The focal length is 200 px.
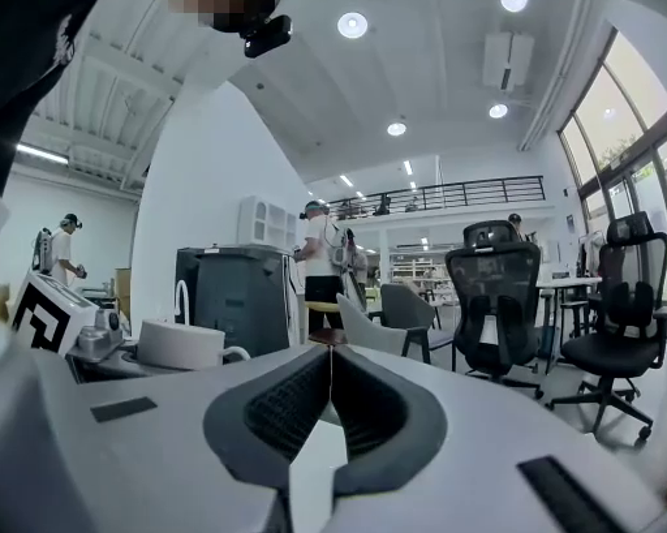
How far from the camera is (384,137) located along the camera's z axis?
536.0 centimetres

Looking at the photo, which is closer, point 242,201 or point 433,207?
point 242,201

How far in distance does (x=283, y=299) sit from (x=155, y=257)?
881 millimetres

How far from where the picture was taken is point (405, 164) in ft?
19.059

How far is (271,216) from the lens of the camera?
284.9 cm

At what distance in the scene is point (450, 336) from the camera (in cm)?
126.0

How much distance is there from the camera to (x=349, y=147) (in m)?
6.020

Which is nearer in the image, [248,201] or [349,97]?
[248,201]

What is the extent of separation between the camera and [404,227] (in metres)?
5.888

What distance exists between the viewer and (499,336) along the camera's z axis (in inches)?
32.74

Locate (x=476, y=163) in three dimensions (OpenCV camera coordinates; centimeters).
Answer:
(431.2, -300.9, 468.9)

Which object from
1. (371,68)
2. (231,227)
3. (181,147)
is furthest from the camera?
(371,68)

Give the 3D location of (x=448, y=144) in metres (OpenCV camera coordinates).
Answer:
(3.536, -3.660, 4.831)

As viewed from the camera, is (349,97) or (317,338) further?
(349,97)

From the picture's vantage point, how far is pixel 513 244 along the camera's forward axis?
0.743m

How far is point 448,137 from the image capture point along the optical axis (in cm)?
472.4

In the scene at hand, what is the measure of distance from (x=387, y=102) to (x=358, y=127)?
1.201 metres

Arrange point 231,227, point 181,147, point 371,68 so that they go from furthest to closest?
point 371,68 → point 231,227 → point 181,147

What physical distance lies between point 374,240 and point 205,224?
5.162m

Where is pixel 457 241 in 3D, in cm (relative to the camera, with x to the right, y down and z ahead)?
(370.6, -68.8, 527.7)

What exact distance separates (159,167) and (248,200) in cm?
162.5

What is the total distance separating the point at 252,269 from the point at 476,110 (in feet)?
21.407

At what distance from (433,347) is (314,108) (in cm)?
621.4
